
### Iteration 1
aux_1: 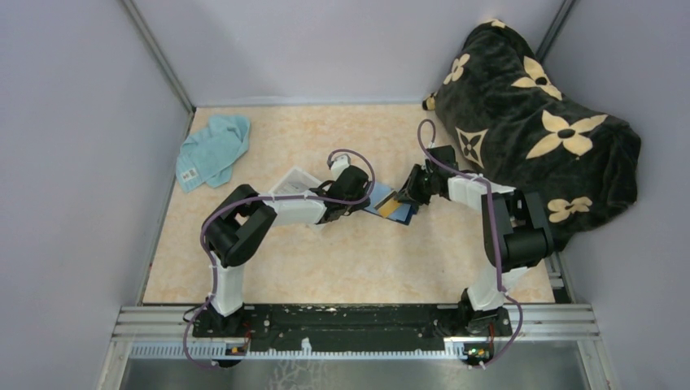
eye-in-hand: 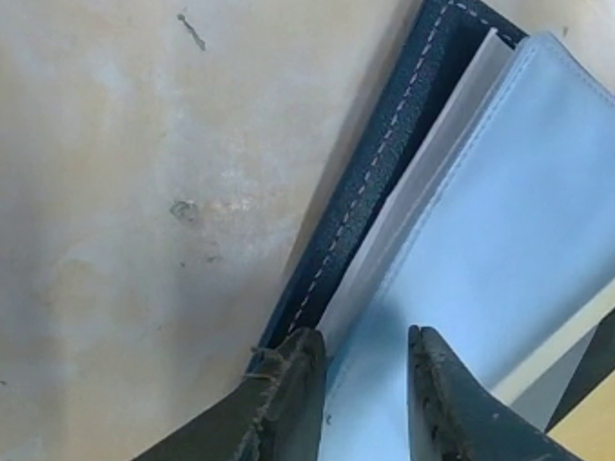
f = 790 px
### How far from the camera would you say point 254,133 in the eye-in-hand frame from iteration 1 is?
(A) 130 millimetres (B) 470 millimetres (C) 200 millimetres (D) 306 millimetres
A


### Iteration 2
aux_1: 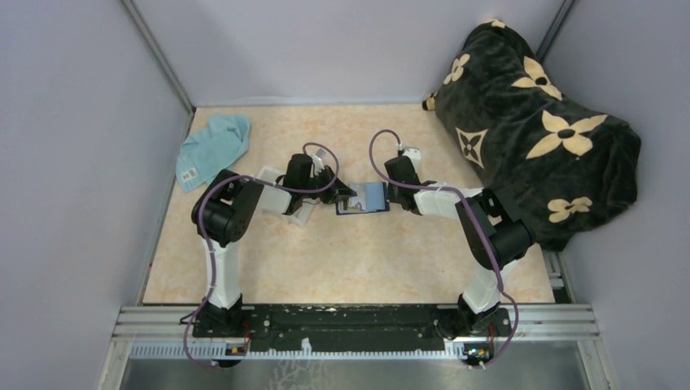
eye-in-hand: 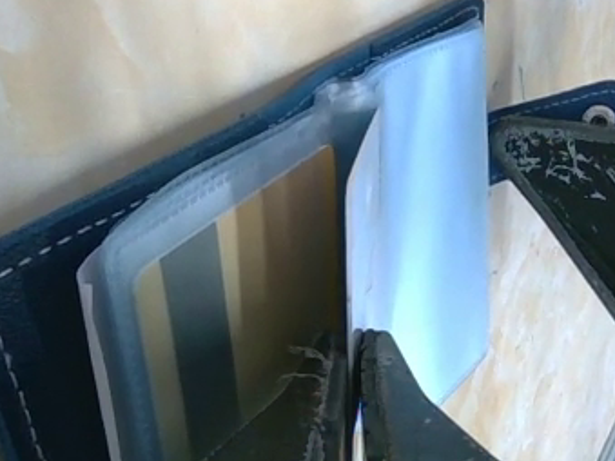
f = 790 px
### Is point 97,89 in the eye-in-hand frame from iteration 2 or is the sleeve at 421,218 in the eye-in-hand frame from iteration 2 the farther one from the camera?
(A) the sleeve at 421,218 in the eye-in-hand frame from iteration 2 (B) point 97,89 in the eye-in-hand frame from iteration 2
A


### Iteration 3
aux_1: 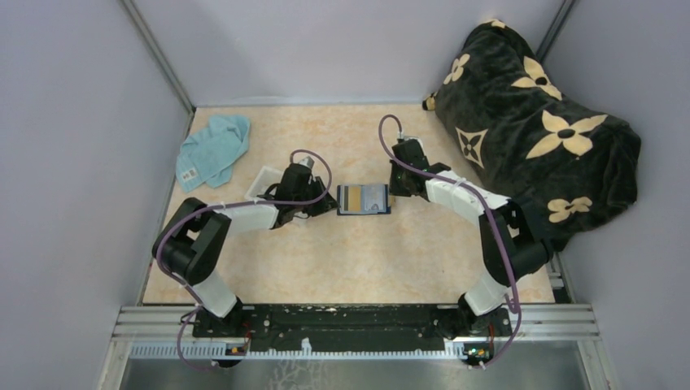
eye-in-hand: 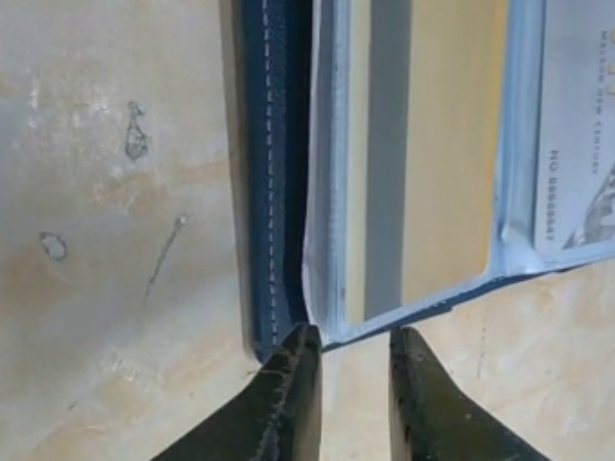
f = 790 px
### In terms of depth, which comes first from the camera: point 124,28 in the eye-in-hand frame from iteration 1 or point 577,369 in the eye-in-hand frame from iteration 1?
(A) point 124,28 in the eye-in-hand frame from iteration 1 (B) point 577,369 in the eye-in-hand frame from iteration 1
A

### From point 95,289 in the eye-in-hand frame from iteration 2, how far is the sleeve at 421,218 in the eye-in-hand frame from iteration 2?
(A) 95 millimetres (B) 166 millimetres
A

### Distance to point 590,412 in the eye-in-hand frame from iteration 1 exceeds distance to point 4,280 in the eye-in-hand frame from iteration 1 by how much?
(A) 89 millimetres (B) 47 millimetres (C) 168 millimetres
B

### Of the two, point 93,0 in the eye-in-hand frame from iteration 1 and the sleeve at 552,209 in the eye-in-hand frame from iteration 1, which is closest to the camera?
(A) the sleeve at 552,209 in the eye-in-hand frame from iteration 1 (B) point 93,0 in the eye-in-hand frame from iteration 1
B

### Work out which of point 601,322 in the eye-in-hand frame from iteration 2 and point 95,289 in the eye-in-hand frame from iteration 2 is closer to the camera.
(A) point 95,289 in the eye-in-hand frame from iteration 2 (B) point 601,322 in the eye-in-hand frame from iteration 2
A

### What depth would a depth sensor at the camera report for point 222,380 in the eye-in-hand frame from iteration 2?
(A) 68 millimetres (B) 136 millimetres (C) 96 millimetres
B

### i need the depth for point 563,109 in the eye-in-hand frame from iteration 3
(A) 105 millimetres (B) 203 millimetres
B

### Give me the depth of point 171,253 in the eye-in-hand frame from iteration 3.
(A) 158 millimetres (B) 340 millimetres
A

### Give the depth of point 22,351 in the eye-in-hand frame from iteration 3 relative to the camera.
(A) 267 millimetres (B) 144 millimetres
B

